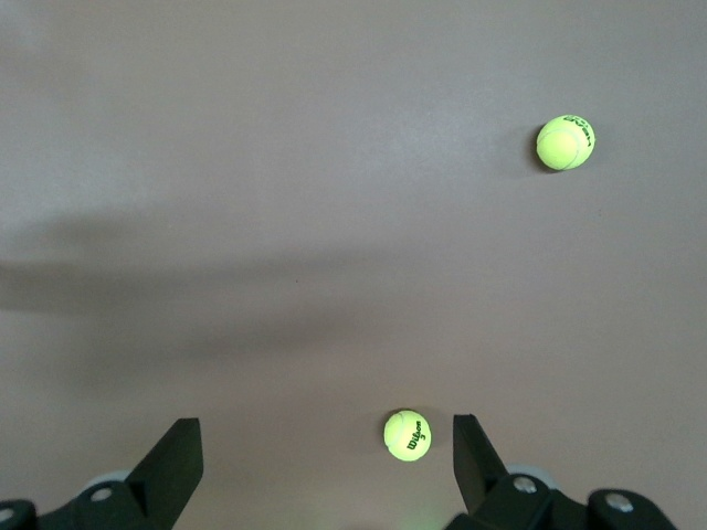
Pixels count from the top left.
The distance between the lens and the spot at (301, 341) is 64 centimeters.
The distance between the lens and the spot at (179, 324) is 64 centimeters.
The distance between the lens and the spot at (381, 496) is 68 centimeters.
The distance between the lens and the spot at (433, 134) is 58 centimeters.
